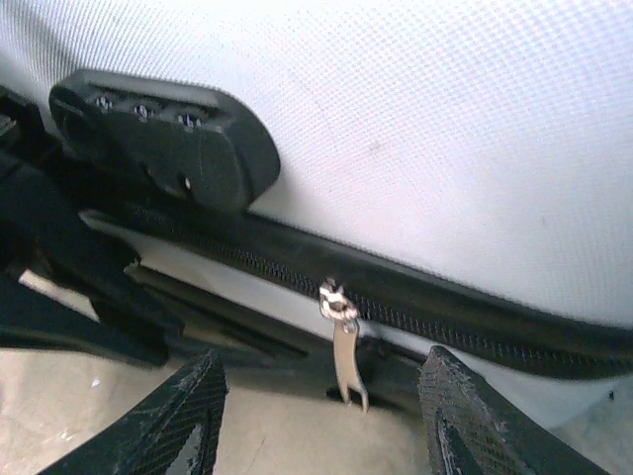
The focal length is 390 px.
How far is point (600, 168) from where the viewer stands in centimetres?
7.2

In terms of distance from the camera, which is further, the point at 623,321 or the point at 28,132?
the point at 28,132

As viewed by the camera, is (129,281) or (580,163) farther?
(129,281)

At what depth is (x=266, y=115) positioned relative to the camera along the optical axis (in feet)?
0.32

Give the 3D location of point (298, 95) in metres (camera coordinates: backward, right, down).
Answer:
(-0.090, -0.004, -0.032)

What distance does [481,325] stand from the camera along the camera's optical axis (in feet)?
0.34

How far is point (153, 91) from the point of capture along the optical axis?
102 millimetres

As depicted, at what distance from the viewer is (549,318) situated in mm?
96

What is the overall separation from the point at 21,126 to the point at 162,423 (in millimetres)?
137

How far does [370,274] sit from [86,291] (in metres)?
0.11

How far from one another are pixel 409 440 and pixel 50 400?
19.9 centimetres

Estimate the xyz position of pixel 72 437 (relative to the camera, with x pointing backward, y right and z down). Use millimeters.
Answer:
(-201, -128, 106)

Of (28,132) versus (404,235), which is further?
(28,132)

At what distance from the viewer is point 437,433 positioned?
0.275 ft

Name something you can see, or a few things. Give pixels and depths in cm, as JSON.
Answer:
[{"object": "black combination lock", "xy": [163, 139], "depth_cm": 10.1}]

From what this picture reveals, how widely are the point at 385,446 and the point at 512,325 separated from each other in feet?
0.38

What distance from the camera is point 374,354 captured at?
14.5 cm

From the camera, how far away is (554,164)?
0.07 m
